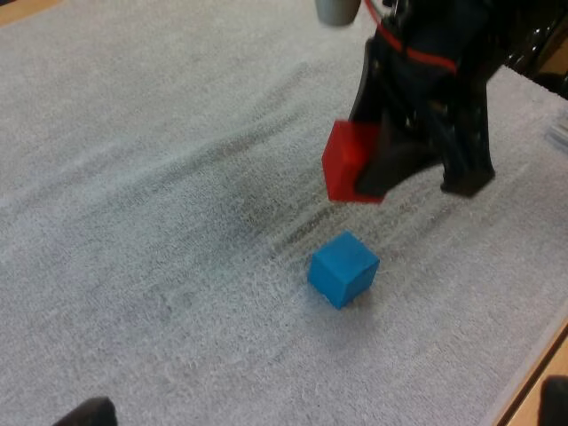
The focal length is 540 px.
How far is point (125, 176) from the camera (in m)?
0.543
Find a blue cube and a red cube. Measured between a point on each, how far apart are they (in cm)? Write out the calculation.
Blue cube: pixel (343, 269), depth ≈ 44.6 cm
Red cube: pixel (351, 163), depth ≈ 35.7 cm
Offset across the image ≈ 7.8 cm
Depth offset = 44.6 − 35.7 = 8.9 cm
Straight-line distance = √(offset across the image² + depth offset²) = √(7.8² + 8.9²) = 11.8 cm
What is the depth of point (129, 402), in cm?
40.6
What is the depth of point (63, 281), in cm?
46.2
